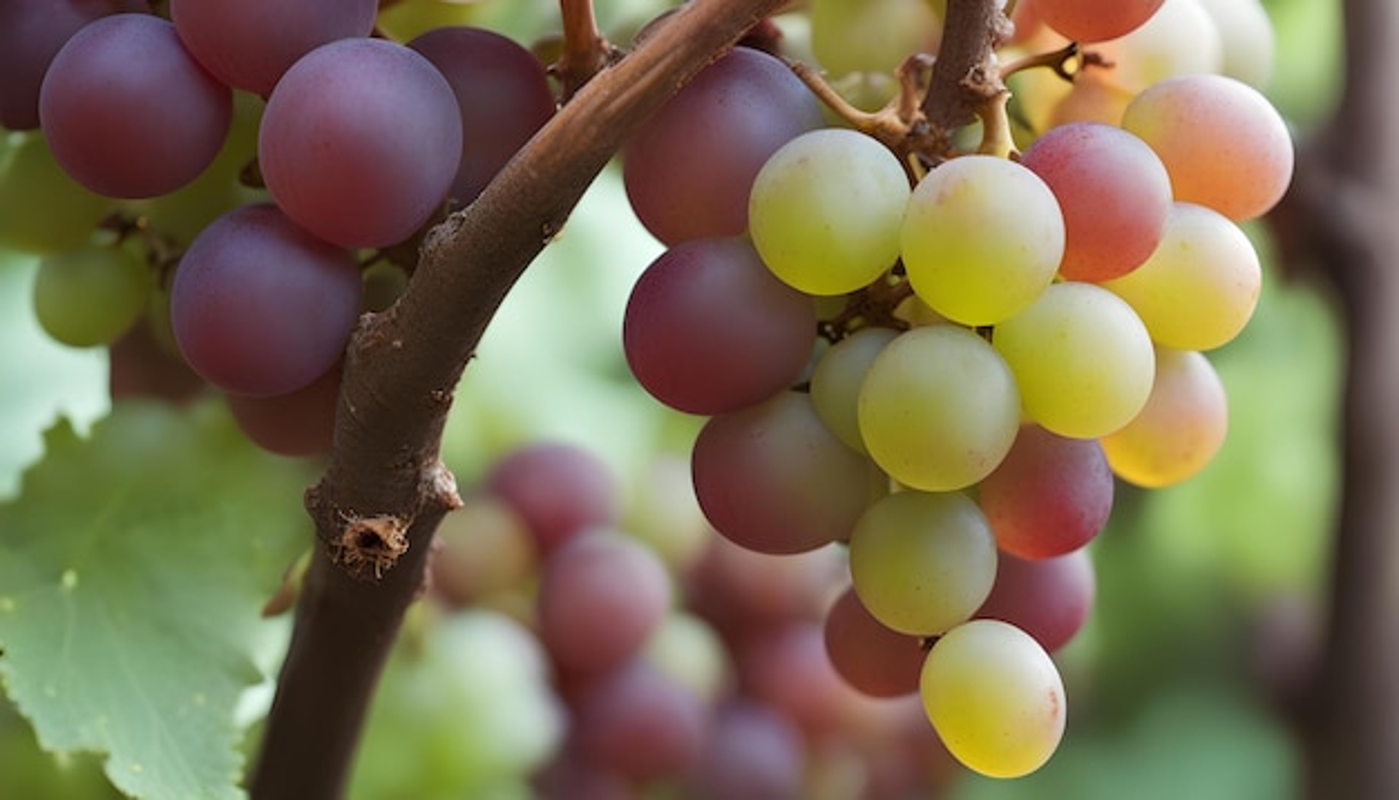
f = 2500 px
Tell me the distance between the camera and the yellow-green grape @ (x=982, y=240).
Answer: Roughly 24.5 cm.
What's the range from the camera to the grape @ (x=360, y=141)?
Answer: Maybe 25.5 cm.
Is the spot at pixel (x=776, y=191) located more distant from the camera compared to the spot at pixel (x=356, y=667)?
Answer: No
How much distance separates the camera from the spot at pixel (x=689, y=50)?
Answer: The depth is 23.9 cm.
